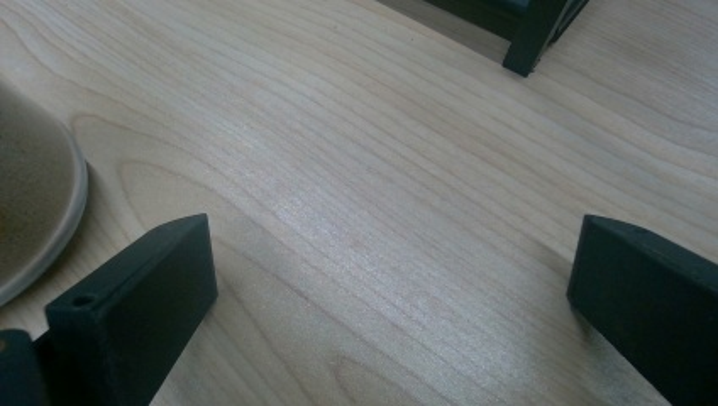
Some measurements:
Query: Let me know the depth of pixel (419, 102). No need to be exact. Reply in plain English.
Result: The distance between the lens and pixel (419, 102) is 15 centimeters.
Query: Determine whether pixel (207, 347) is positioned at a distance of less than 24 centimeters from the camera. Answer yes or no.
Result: yes
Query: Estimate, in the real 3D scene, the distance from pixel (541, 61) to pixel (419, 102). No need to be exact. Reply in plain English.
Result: Straight-line distance, pixel (541, 61) to pixel (419, 102): 6 centimeters.
